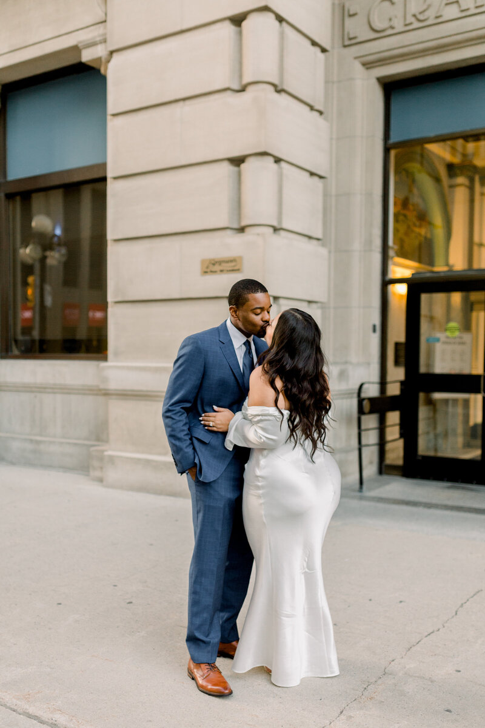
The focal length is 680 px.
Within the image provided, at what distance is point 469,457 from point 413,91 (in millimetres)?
4519

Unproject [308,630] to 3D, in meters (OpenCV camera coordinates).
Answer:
(0.32, 1.26, 3.23)

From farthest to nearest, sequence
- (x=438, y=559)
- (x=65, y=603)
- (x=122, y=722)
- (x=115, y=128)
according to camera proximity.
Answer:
(x=115, y=128) > (x=438, y=559) > (x=65, y=603) > (x=122, y=722)

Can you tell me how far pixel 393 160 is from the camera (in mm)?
8656

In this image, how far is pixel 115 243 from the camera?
8.01 meters

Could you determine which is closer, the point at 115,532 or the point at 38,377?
the point at 115,532

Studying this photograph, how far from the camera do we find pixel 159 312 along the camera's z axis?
7676 mm

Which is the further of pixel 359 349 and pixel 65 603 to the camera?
pixel 359 349

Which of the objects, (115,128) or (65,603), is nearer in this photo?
(65,603)

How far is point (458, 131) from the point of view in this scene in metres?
8.05

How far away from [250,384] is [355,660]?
5.22ft

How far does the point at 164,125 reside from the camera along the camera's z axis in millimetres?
7555

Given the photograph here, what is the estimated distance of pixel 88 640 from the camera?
12.4ft

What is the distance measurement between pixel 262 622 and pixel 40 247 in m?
7.87

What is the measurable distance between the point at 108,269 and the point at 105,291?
1.10 metres

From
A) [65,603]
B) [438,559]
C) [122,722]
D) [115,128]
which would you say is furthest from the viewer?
[115,128]

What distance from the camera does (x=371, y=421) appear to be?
8547mm

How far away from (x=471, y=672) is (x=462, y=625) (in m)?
0.60

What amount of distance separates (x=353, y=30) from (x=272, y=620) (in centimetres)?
740

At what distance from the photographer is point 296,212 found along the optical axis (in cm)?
748

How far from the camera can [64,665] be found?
3.47 m

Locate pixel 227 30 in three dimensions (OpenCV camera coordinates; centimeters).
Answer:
(-15, -345, 705)

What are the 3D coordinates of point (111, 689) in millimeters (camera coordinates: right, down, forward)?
(-617, 1535, 3209)
